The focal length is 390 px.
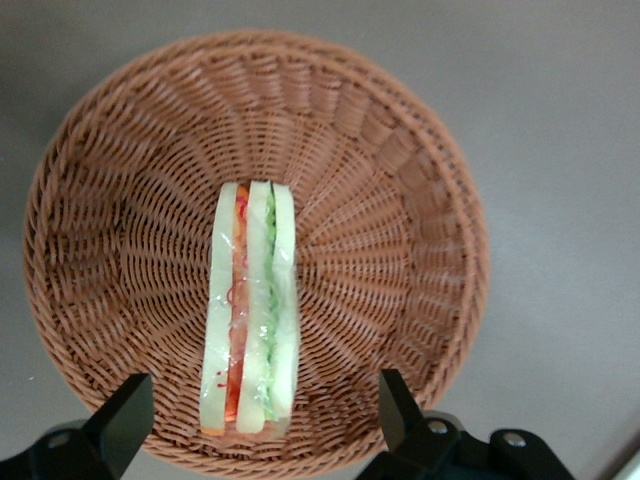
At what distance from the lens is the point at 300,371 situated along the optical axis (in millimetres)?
301

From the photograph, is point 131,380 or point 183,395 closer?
point 131,380

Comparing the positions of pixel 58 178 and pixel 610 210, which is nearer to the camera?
pixel 58 178

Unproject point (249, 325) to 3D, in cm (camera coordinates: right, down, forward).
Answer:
(-3.9, 4.2, 20.4)

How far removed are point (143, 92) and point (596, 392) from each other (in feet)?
1.352

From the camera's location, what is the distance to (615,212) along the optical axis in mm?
299

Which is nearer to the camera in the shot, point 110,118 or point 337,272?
point 110,118

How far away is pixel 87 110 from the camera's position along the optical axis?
0.742 ft

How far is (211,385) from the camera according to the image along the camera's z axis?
18.7cm

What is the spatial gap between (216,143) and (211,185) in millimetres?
29

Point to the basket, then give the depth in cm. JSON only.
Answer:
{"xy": [110, 200], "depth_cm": 26.9}

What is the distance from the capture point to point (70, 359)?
253mm

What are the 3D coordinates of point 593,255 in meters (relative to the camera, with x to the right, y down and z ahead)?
(0.214, 0.008, 0.305)

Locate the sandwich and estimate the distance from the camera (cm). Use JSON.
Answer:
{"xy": [251, 311], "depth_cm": 20.9}

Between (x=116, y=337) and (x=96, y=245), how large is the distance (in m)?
0.068

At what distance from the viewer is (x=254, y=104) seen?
262mm

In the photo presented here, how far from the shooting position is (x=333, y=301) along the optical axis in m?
0.288

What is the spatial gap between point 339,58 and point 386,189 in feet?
0.309

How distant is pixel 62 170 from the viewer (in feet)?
0.757
